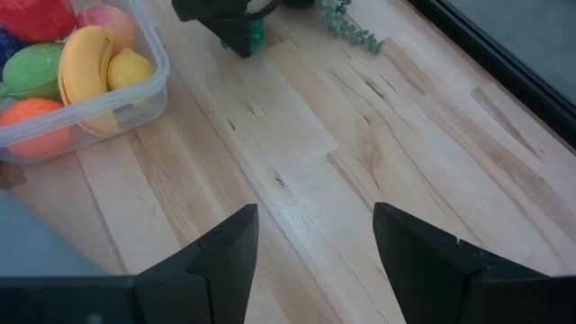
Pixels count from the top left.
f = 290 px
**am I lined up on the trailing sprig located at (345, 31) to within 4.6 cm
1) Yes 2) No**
2) No

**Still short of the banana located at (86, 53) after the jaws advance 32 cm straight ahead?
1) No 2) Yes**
1) No

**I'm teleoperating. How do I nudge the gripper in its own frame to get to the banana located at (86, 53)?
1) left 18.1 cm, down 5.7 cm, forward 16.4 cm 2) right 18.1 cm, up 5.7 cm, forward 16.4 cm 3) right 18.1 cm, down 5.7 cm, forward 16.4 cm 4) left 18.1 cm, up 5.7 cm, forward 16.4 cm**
4) left 18.1 cm, up 5.7 cm, forward 16.4 cm

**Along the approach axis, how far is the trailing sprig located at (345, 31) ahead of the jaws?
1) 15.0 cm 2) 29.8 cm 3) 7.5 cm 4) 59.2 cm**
2) 29.8 cm

